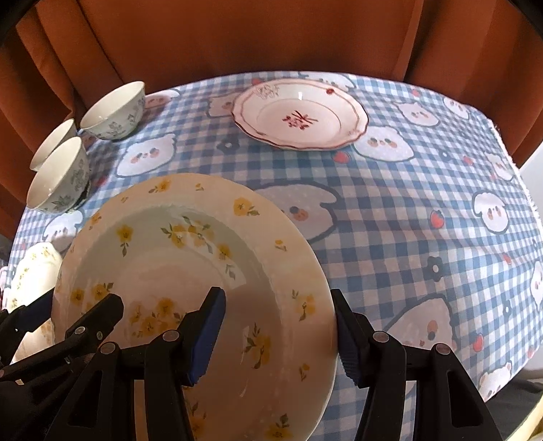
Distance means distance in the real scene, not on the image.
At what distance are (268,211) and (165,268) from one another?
8.1 centimetres

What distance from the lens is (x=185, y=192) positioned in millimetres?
134

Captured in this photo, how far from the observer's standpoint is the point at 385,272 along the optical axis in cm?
18.7

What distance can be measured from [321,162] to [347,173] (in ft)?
0.113

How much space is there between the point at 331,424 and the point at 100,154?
485mm

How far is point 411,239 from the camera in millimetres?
202

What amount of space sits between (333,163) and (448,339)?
239mm

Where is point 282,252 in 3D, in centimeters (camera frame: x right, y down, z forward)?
(0.5, 1.6, 11.0)

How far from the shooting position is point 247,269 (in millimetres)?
118

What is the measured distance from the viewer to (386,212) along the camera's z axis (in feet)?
0.717

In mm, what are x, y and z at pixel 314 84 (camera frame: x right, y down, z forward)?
(66, -215, 298)

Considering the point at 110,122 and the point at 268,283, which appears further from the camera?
the point at 110,122

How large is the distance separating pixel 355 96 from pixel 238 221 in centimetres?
35.7

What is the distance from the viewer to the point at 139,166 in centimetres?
26.5

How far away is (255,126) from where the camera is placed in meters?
0.265

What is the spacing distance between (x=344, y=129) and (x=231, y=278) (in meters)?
0.237

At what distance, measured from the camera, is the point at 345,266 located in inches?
7.56

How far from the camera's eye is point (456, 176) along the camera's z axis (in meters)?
0.250

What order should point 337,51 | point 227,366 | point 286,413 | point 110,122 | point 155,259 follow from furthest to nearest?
point 337,51 > point 110,122 > point 155,259 > point 227,366 > point 286,413

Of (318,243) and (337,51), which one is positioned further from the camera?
(337,51)

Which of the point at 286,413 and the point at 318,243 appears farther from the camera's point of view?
the point at 318,243

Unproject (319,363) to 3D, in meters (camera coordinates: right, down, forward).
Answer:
(0.021, 0.062, 0.080)

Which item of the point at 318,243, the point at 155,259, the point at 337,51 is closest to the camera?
the point at 155,259
